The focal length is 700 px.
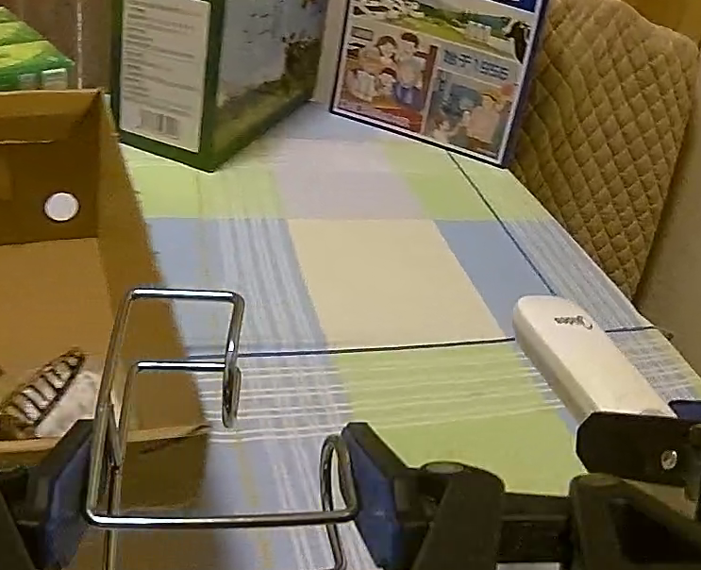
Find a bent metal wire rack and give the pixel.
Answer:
(222,522)

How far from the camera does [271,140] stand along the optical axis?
74.7 cm

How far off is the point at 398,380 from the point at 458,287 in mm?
139

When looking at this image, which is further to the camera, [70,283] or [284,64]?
[284,64]

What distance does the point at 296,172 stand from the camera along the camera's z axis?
0.701m

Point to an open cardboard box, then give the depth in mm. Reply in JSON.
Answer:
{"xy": [75, 156], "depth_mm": 485}

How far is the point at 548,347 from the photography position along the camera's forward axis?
0.229 metres

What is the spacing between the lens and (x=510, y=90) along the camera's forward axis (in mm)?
755

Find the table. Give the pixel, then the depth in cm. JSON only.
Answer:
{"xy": [395, 278], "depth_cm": 57.7}

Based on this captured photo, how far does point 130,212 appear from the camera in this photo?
369 mm

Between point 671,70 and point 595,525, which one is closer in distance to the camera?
point 595,525

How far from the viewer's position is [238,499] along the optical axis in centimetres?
36.5

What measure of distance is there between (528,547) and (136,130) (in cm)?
64.7

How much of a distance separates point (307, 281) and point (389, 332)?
0.262ft

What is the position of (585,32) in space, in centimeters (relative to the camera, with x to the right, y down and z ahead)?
(32.8, -33.2, 87.7)

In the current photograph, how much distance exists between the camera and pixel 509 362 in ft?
1.691

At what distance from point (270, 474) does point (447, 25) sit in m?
0.550

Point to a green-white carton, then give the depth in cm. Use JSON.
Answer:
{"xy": [216, 42], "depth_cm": 59.0}

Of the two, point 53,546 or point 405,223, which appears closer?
point 53,546

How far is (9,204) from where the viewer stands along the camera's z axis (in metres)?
0.484

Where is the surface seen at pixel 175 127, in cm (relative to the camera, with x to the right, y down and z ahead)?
(-16.5, -15.1, 64.9)

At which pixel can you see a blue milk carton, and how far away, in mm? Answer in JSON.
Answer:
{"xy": [442, 24], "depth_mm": 743}
